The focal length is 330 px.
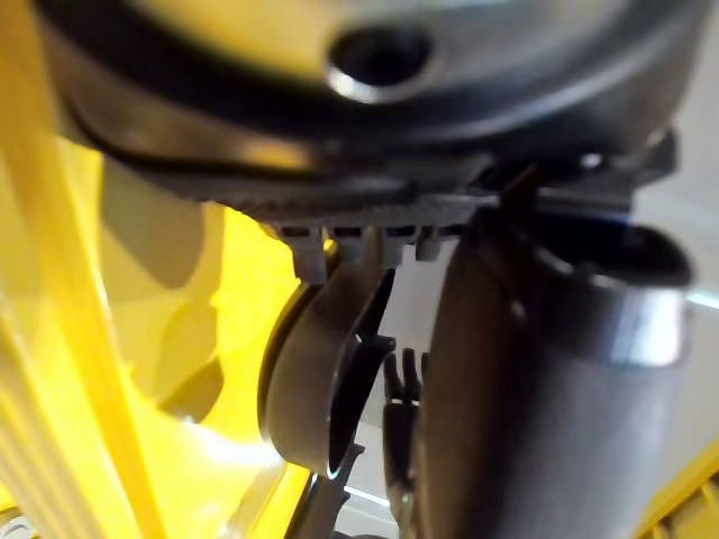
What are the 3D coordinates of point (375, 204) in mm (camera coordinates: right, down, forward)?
(0, -16, 65)

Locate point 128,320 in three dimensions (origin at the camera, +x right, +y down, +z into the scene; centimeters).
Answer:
(-7.2, 0.9, 9.8)

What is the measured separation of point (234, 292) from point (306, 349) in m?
0.052

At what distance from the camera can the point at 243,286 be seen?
142 millimetres

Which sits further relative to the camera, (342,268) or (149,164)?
(342,268)

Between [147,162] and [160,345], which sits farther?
[160,345]

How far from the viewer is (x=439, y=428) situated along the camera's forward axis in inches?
2.68

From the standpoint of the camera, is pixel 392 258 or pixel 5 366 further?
pixel 392 258

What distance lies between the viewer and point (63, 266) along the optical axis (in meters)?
0.077

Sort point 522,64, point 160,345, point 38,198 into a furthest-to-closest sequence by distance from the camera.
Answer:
point 160,345
point 38,198
point 522,64

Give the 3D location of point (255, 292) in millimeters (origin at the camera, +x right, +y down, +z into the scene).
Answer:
(-54, 2, 150)

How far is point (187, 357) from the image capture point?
124 millimetres

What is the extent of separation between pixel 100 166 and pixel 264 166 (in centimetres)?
5.2

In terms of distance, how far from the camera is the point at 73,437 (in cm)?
9.1

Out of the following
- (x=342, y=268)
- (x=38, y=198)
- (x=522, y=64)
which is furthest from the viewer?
(x=342, y=268)

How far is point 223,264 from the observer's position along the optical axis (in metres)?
0.126

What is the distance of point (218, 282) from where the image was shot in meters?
0.127

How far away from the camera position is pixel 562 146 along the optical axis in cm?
5.0

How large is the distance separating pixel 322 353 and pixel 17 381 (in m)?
0.112

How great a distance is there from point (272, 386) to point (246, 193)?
14.3 centimetres

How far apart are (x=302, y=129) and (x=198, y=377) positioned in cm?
11.9

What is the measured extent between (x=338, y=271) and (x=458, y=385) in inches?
5.14

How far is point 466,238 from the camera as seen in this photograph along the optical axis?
2.47 inches
